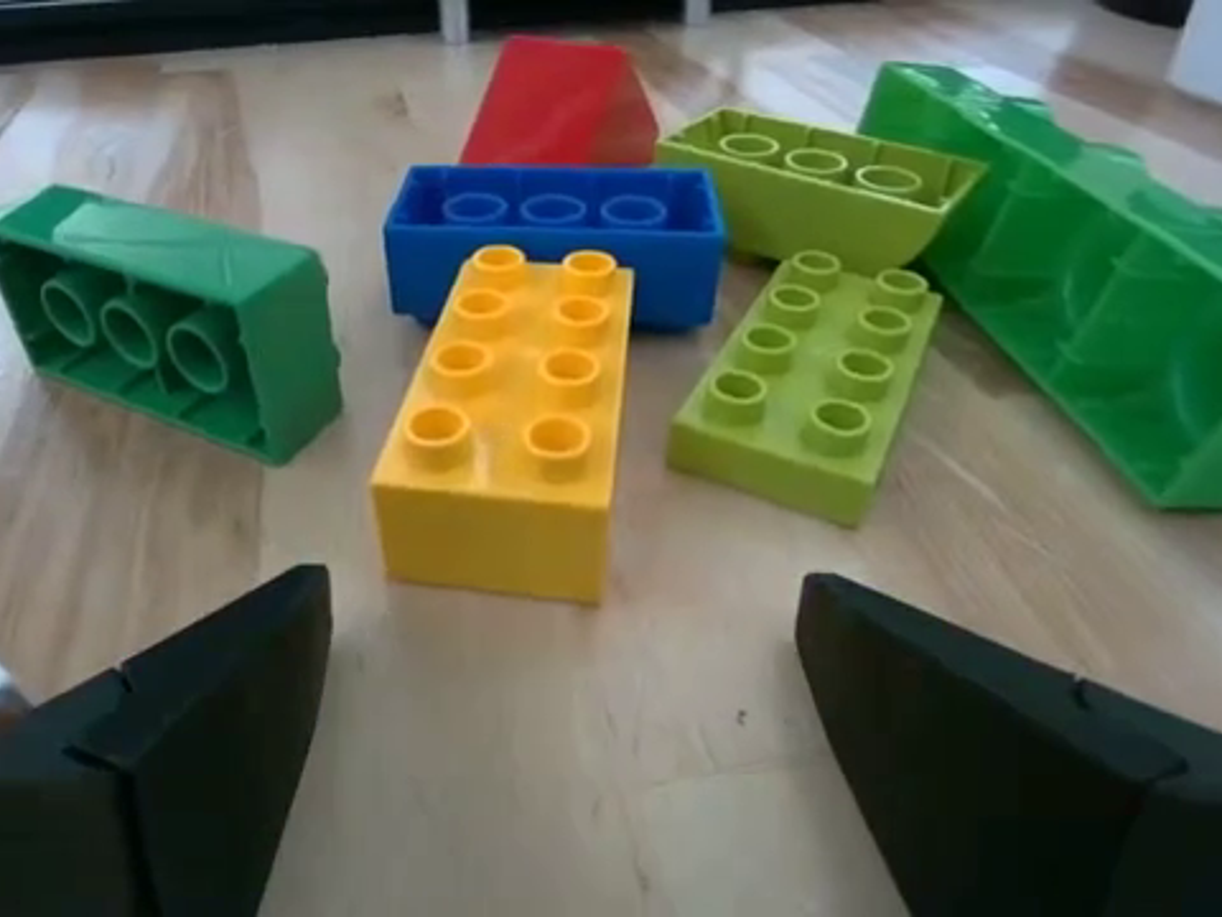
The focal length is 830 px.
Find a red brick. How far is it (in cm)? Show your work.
Position in the image: (561, 108)
Edges: (482, 100), (647, 100)
Apparent size = 647 - 482 = 165 px
Real size: about 4.1 cm
Depth = focal length * real size / apparent size = 830 * 4.1 / 165 = 20.6 cm
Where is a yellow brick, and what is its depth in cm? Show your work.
Position in the image: (502, 419)
Edges: (399, 409), (620, 431)
Apparent size = sqrt((620 - 399)^2 + (431 - 409)^2) = 222 px
Real size: about 3.0 cm
Depth = focal length * real size / apparent size = 830 * 3.0 / 222 = 11.2 cm
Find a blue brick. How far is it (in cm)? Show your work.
Position in the image: (551, 235)
Edges: (382, 246), (723, 251)
Apparent size = sqrt((723 - 382)^2 + (251 - 246)^2) = 341 px
Real size: about 6.2 cm
Depth = focal length * real size / apparent size = 830 * 6.2 / 341 = 15.1 cm
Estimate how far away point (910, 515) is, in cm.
12.5
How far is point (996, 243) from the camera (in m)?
0.157
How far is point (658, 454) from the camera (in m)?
0.136
